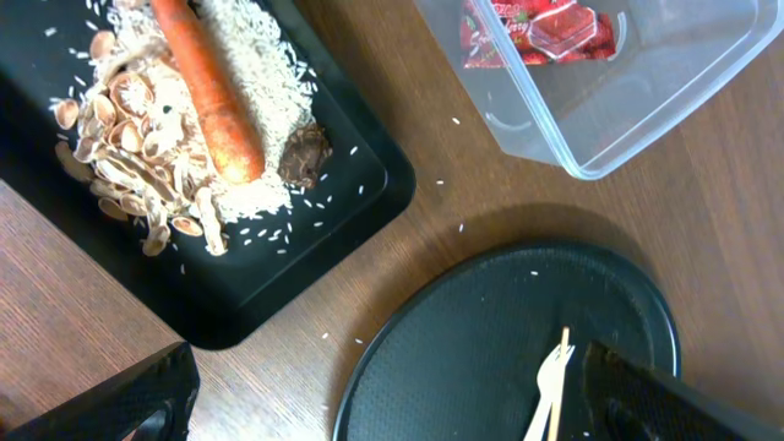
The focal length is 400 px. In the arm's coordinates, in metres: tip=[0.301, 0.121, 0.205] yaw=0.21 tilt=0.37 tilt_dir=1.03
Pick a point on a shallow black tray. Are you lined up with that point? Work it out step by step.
Shallow black tray: at (349, 210)
Spot straight below the gripper: (318, 214)
Gap right in the image ≈ 0.023 m
Gap up in the image ≈ 0.003 m
Image right, in the arm's axes = (cos(yaw), sin(yaw)) = (cos(0.21), sin(0.21)) = (0.978, 0.208)
Image up, in the arm's axes = (-sin(yaw), cos(yaw)) = (-0.208, 0.978)
Move = gap right * image right + gap up * image up = 0.023 * (0.978, 0.208) + 0.003 * (-0.208, 0.978) = (0.022, 0.008) m
New position = tip + move = (0.301, 0.121) + (0.022, 0.008) = (0.323, 0.129) m
Distance to move = sqrt(0.022^2 + 0.008^2) = 0.023 m
Lined up (within 0.02 m)? 0.023 >= 0.02, so no
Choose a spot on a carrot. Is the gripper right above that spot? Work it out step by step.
Carrot: at (211, 91)
Spot straight below the gripper: (318, 214)
Gap right in the image ≈ -0.064 m
Gap up in the image ≈ 0.082 m
Image right, in the arm's axes = (cos(yaw), sin(yaw)) = (cos(0.21), sin(0.21)) = (0.978, 0.208)
Image up, in the arm's axes = (-sin(yaw), cos(yaw)) = (-0.208, 0.978)
Move = gap right * image right + gap up * image up = -0.064 * (0.978, 0.208) + 0.082 * (-0.208, 0.978) = (-0.080, 0.067) m
New position = tip + move = (0.301, 0.121) + (-0.080, 0.067) = (0.221, 0.188) m
Distance to move = sqrt((-0.080)^2 + 0.067^2) = 0.104 m
Lined up (within 0.02 m)? 0.104 >= 0.02, so no
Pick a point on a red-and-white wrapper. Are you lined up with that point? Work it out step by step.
Red-and-white wrapper: at (532, 28)
Spot straight below the gripper: (318, 214)
Gap right in the image ≈ 0.162 m
Gap up in the image ≈ 0.141 m
Image right, in the arm's axes = (cos(yaw), sin(yaw)) = (cos(0.21), sin(0.21)) = (0.978, 0.208)
Image up, in the arm's axes = (-sin(yaw), cos(yaw)) = (-0.208, 0.978)
Move = gap right * image right + gap up * image up = 0.162 * (0.978, 0.208) + 0.141 * (-0.208, 0.978) = (0.129, 0.172) m
New position = tip + move = (0.301, 0.121) + (0.129, 0.172) = (0.430, 0.293) m
Distance to move = sqrt(0.129^2 + 0.172^2) = 0.215 m
Lined up (within 0.02 m)? 0.215 >= 0.02, so no
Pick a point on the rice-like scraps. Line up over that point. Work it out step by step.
Rice-like scraps: at (265, 74)
Spot straight below the gripper: (318, 214)
Gap right in the image ≈ -0.033 m
Gap up in the image ≈ 0.097 m
Image right, in the arm's axes = (cos(yaw), sin(yaw)) = (cos(0.21), sin(0.21)) = (0.978, 0.208)
Image up, in the arm's axes = (-sin(yaw), cos(yaw)) = (-0.208, 0.978)
Move = gap right * image right + gap up * image up = -0.033 * (0.978, 0.208) + 0.097 * (-0.208, 0.978) = (-0.052, 0.088) m
New position = tip + move = (0.301, 0.121) + (-0.052, 0.088) = (0.249, 0.209) m
Distance to move = sqrt((-0.052)^2 + 0.088^2) = 0.102 m
Lined up before moving (within 0.02 m)? 0.102 >= 0.02, so no
